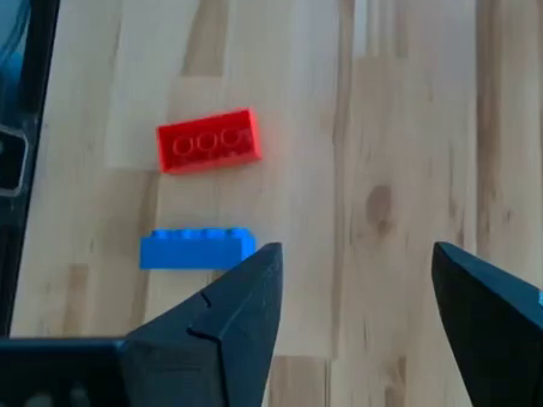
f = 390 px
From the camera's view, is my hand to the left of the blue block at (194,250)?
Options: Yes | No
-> No
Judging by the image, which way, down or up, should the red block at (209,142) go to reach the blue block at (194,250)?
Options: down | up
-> down
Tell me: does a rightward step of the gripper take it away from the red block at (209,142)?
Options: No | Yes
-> Yes
